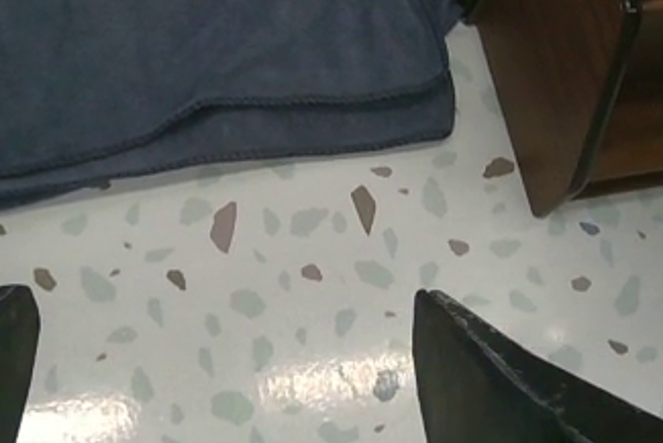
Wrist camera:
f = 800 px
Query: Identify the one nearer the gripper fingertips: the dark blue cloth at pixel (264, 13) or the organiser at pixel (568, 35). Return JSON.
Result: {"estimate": "organiser"}
